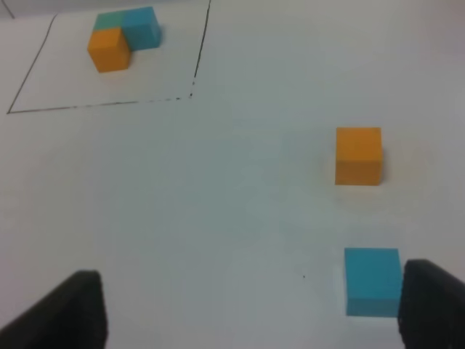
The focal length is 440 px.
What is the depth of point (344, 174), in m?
0.39
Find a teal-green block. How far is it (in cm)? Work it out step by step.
Position in the image: (110, 19)
Edge pixels: (95, 22), (123, 18)
Size in pixels = sqrt((123 - 95)**2 + (22 - 18)**2) = 28 px
Physical size ~ 3.5 cm
Distance = focal length * physical size / size in pixels = 440 * 3.5 / 28 = 55.0 cm
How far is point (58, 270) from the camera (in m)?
0.39
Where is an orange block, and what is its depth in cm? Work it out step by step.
Position in the image: (359, 145)
Edge pixels: (358, 128), (358, 185)
Size in pixels = 185 - 128 = 57 px
Physical size ~ 5.0 cm
Distance = focal length * physical size / size in pixels = 440 * 5.0 / 57 = 38.6 cm
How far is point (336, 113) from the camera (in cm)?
46.0
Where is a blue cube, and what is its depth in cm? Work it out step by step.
Position in the image: (373, 272)
Edge pixels: (373, 249), (373, 316)
Size in pixels = 316 - 249 = 67 px
Physical size ~ 4.9 cm
Distance = focal length * physical size / size in pixels = 440 * 4.9 / 67 = 32.2 cm
